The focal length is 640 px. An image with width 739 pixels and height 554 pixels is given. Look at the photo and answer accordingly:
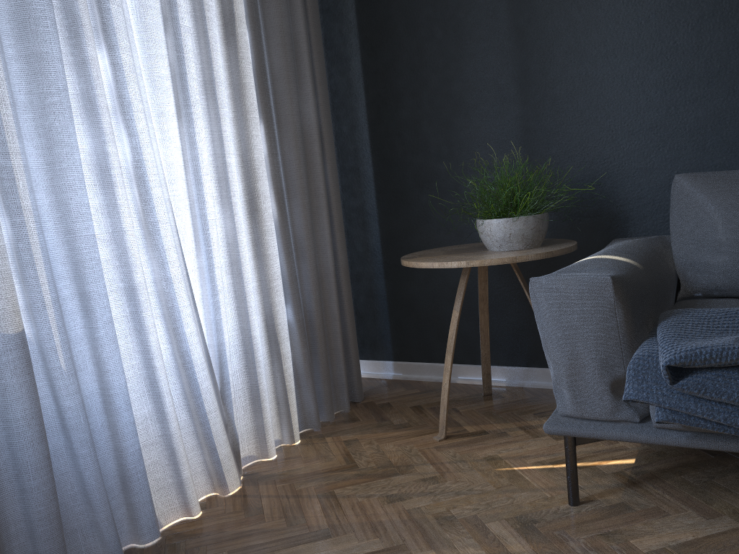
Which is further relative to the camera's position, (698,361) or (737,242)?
(737,242)

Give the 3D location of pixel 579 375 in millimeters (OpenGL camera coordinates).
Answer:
(515, -217, -1573)

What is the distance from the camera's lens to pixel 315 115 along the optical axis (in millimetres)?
2371

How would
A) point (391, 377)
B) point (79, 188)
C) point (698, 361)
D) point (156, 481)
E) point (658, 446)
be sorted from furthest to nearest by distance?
point (391, 377)
point (658, 446)
point (156, 481)
point (79, 188)
point (698, 361)

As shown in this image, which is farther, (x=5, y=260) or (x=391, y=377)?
(x=391, y=377)

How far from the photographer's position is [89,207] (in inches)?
61.1

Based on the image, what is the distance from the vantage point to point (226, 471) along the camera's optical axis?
1.90 metres

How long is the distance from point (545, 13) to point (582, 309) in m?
1.31

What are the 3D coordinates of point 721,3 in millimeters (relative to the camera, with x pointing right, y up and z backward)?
(1127, 910, -2050)

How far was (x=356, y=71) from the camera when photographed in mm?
2751

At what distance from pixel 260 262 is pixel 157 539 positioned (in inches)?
35.5

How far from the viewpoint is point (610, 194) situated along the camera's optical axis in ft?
7.61

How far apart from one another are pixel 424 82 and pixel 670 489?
1746 millimetres

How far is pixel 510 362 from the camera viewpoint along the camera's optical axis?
2630mm

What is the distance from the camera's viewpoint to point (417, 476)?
74.5 inches

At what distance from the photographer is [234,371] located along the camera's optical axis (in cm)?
207

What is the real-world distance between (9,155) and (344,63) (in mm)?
1683

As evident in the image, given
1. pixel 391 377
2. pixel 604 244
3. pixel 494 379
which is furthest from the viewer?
pixel 391 377

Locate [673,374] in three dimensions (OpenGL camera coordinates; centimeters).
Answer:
(67, -19, -140)

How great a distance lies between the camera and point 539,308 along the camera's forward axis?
162 cm

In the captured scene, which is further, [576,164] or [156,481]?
[576,164]

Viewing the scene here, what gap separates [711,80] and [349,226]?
1.51m

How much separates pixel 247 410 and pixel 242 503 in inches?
13.5
